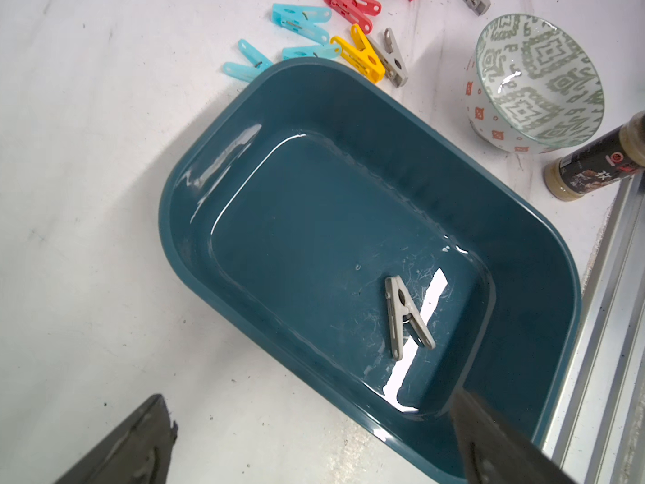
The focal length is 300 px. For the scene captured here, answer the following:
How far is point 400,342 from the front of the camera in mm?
220

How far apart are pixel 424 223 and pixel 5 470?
30.6cm

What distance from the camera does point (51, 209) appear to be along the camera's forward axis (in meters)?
0.190

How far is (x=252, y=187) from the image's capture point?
8.89 inches

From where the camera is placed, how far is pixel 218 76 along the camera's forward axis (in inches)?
9.47

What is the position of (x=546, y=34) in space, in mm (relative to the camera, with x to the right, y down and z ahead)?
(201, -176, 284)

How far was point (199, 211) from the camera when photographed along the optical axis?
20.3cm

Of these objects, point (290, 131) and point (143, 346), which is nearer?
point (143, 346)

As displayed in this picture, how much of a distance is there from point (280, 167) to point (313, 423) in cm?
17.3

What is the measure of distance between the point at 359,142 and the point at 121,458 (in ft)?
0.717

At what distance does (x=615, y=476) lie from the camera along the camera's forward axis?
0.837ft

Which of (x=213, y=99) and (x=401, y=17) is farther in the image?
(x=401, y=17)

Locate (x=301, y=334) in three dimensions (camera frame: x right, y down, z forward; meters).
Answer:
(-0.015, 0.061, 0.215)

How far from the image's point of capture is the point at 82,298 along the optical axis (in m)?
0.185

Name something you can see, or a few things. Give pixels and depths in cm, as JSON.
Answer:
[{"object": "small A-shaped plastic peg", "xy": [403, 317], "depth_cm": 23.2}]

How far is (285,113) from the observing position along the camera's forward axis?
0.738 ft

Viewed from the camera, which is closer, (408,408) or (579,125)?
(408,408)

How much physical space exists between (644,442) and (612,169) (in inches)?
8.15
